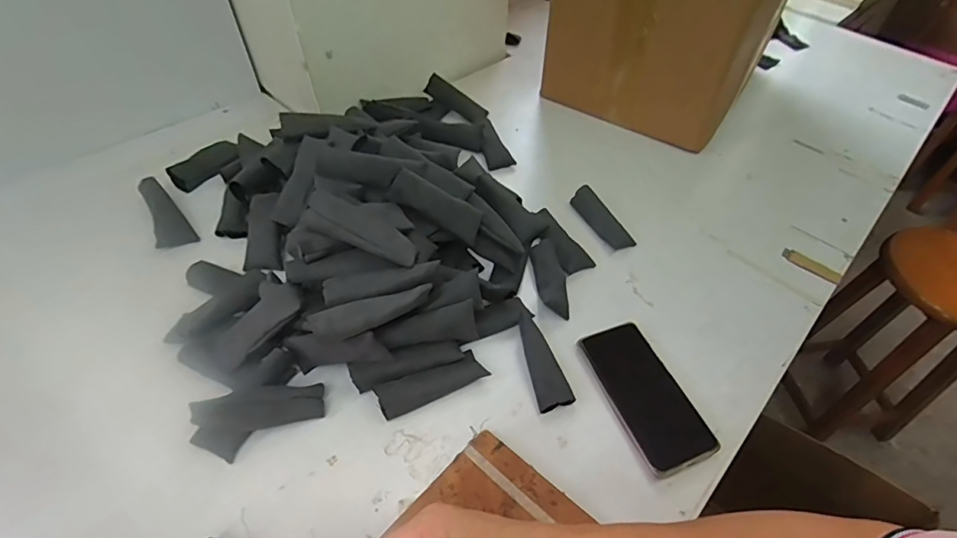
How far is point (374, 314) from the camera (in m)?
0.418
